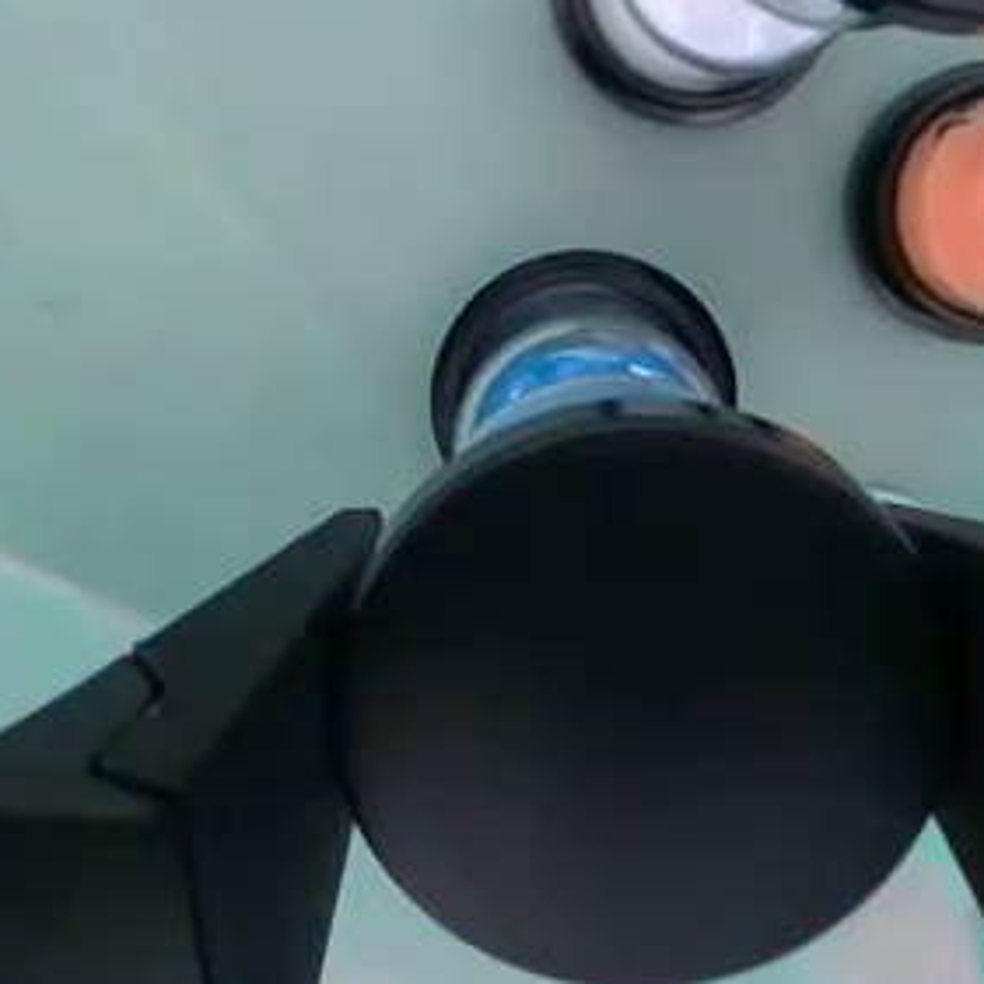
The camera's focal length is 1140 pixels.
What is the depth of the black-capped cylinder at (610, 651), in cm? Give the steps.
True size: about 4.6 cm
Opposite edges: (378, 858), (828, 458)
Apparent size = sqrt((828 - 378)^2 + (858 - 458)^2) = 602 px
Distance from the camera = focal length * true size / apparent size = 1140 * 4.6 / 602 = 8.7 cm
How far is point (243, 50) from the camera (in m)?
0.179
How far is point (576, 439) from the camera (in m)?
0.083
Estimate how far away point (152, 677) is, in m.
0.071
